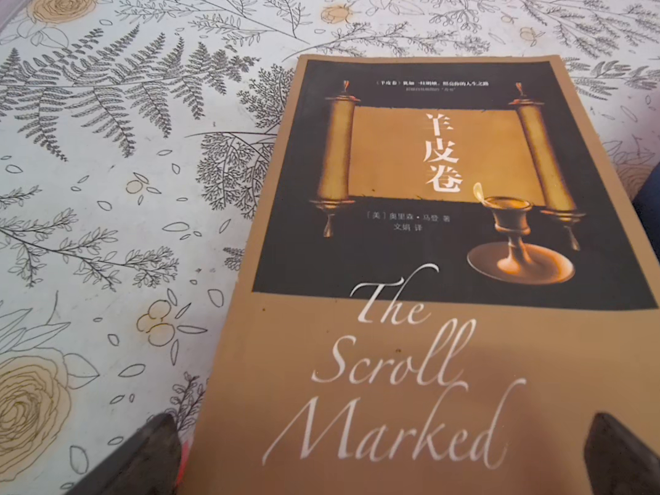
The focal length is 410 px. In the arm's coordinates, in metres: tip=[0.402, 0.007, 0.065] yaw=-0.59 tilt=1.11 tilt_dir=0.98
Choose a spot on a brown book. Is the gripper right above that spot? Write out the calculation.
Brown book: at (462, 389)
Spot straight below the gripper: (381, 448)
Offset right in the image ≈ 0.023 m
Offset up in the image ≈ 0.014 m
Image right, in the arm's axes = (cos(yaw), sin(yaw)) = (cos(-0.59), sin(-0.59)) = (0.831, -0.556)
Image up, in the arm's axes = (-sin(yaw), cos(yaw)) = (0.556, 0.831)
Move = offset right · image right + offset up · image up = 0.023 · (0.831, -0.556) + 0.014 · (0.556, 0.831) = (0.027, -0.001) m
New position = tip + move = (0.402, 0.007) + (0.027, -0.001) = (0.429, 0.006) m
Length of the move = √(0.027² + (-0.001)²) = 0.027 m
Lined up (within 0.02 m)? 0.027 ≥ 0.02, so no
